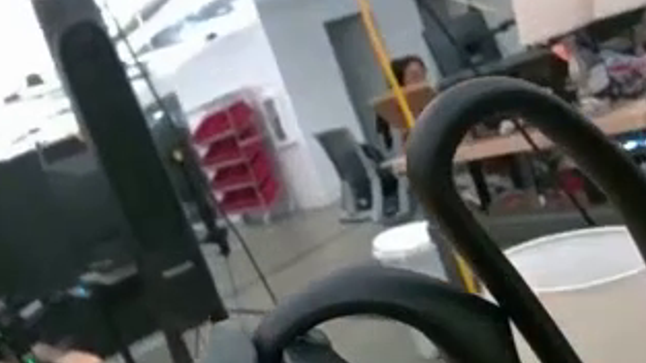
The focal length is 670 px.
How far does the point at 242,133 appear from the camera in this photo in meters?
5.324

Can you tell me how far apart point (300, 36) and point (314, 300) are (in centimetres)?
556.1

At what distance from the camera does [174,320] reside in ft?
4.549

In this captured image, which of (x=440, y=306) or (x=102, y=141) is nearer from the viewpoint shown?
(x=440, y=306)

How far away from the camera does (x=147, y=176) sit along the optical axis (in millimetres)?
1406

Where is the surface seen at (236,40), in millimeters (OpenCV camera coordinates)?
(-715, -1123, 5439)

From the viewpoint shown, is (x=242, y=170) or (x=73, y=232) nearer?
(x=73, y=232)

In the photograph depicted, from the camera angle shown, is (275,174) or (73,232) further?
(275,174)

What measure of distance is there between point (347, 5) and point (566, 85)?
11.072 ft

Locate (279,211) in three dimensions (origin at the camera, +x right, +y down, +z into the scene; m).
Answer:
(-0.364, 0.245, 5.369)

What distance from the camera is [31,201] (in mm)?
3222

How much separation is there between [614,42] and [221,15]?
3621 millimetres

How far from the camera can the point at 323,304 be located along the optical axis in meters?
0.098

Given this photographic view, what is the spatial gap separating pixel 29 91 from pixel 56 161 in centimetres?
74.8

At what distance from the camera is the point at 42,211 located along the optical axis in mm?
3231

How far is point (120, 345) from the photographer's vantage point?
306.9 centimetres

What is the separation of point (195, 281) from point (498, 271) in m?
1.355

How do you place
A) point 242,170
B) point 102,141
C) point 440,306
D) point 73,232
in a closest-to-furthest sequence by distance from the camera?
point 440,306
point 102,141
point 73,232
point 242,170

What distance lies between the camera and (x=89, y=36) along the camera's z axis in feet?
4.596

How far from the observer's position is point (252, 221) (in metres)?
5.336

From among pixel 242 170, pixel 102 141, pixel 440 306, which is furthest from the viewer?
pixel 242 170

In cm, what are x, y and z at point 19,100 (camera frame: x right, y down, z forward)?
(-179.4, -48.9, 378.3)

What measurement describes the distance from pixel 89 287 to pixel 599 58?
2333 millimetres
